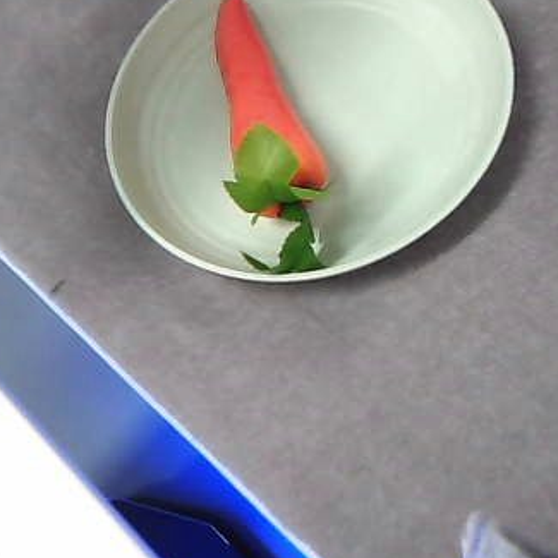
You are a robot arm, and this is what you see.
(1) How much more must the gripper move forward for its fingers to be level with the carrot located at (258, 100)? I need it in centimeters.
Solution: It's 28.8 cm.
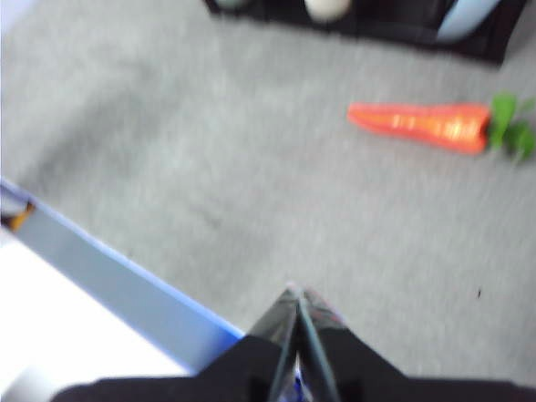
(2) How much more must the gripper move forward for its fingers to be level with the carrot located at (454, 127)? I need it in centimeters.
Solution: It's 25.8 cm.
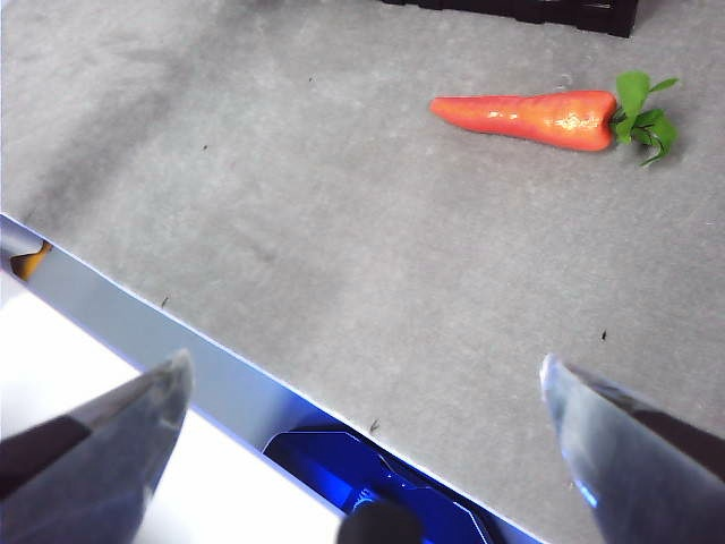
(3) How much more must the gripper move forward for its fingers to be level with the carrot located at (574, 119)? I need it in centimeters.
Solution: It's 25.0 cm.
